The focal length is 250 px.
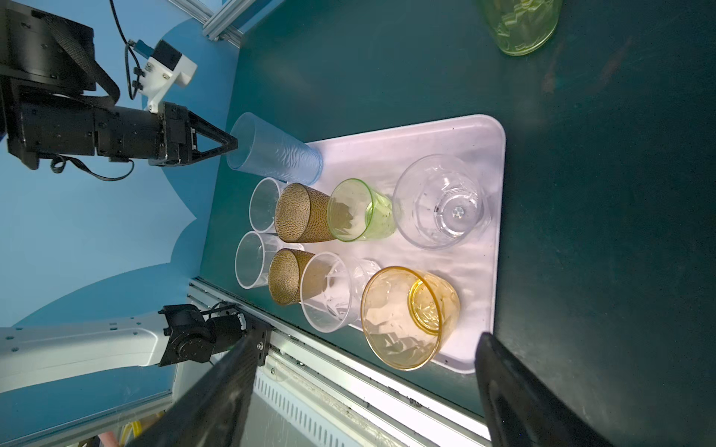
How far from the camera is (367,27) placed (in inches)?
17.86

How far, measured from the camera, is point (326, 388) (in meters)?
0.380

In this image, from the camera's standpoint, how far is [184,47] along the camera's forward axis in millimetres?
715

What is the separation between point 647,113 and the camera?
217 mm

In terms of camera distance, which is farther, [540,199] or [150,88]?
[150,88]

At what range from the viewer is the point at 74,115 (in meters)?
0.256

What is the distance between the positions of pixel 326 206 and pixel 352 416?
0.273m

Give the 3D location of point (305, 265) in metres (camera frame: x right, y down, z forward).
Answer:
(-0.075, 0.077, 0.347)

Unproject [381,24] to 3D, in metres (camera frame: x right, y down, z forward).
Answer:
(0.038, -0.292, 0.433)

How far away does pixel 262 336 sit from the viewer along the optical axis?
1.564 feet

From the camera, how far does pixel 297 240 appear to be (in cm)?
32.9

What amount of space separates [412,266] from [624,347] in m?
0.194

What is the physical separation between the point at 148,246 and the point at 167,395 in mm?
377

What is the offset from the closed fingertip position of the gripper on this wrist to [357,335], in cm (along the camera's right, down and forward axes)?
(-0.1, 12.5, 26.8)

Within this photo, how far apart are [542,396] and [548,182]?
9.63 inches

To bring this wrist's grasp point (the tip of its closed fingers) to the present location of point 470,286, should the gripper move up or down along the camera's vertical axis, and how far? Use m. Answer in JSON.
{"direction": "down", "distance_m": 0.034}

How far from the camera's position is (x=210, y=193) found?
75.2 centimetres

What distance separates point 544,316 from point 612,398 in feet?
0.218

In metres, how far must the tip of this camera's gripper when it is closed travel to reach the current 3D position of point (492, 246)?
0.231

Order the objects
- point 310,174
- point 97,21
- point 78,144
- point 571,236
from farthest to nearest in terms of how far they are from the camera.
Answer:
point 97,21
point 310,174
point 78,144
point 571,236

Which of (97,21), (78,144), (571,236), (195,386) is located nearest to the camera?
(195,386)

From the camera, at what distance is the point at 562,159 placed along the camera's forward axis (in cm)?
24.9

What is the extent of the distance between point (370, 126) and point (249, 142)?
7.51 inches

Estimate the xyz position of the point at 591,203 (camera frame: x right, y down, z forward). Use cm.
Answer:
(21.3, -0.1, 23.1)

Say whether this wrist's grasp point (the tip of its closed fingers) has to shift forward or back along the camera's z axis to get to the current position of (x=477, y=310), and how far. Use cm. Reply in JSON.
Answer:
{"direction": "forward", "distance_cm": 17.8}

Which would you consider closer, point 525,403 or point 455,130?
point 525,403

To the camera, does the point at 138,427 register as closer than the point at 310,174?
No
